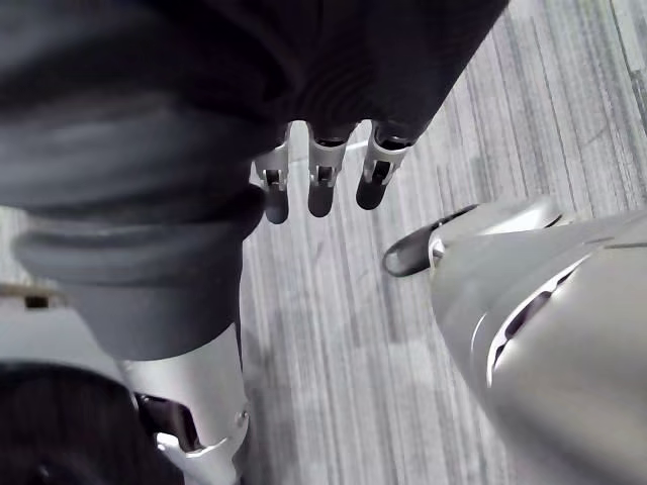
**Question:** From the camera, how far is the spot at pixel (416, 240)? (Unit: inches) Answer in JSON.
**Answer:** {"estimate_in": 22.0}

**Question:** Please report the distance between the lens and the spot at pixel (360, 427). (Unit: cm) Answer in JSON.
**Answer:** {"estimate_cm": 59.9}

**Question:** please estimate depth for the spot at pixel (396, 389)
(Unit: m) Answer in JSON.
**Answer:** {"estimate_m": 0.583}

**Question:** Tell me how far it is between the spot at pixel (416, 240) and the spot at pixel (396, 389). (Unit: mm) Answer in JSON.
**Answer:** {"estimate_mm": 284}

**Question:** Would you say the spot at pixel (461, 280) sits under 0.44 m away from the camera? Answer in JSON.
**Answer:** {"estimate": true}

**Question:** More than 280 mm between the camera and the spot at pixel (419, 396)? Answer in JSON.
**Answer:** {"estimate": true}

